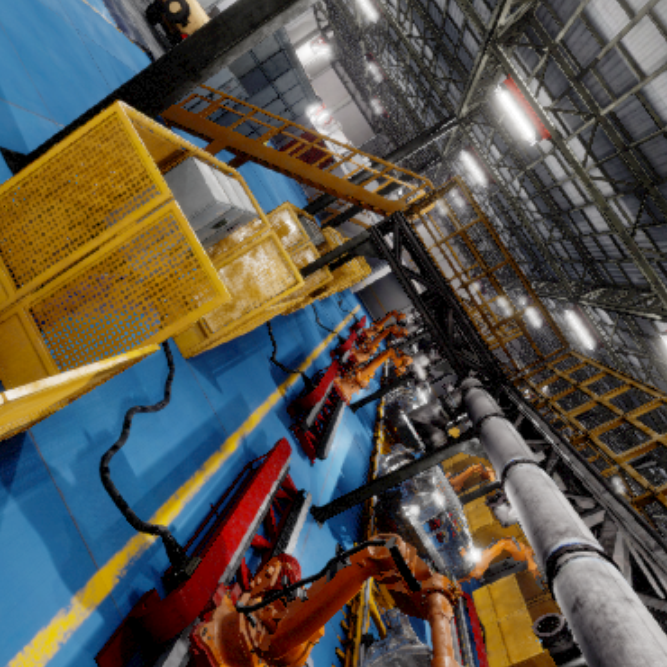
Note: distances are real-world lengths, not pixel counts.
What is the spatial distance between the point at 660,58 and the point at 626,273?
9.36 metres

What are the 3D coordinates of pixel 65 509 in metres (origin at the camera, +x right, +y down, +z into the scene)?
(-2.38, 1.52, 5.01)

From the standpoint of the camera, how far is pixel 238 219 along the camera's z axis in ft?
25.4

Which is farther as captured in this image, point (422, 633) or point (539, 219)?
point (539, 219)

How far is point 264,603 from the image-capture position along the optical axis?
513cm

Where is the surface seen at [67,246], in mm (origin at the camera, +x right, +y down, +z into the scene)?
(-2391, -785, 4824)

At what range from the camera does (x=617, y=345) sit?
24.6 m

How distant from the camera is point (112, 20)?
1657 cm

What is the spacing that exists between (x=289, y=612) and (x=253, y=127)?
2429 centimetres

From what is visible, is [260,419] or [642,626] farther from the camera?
[260,419]

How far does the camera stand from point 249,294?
8721mm

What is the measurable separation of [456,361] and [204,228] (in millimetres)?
6789

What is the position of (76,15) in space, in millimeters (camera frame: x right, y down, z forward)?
(-6577, -8153, 13117)

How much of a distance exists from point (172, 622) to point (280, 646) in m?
0.91

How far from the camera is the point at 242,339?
12170 millimetres

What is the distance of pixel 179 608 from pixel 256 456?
469 centimetres

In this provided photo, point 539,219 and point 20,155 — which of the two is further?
point 539,219

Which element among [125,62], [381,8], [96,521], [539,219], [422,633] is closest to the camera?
[96,521]

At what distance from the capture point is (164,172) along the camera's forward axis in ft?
21.8

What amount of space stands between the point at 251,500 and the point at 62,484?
259 centimetres

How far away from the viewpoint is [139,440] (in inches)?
261

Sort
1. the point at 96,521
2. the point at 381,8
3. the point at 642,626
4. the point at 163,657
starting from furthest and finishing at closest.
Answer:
the point at 381,8 → the point at 96,521 → the point at 163,657 → the point at 642,626

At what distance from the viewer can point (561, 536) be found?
5.15m
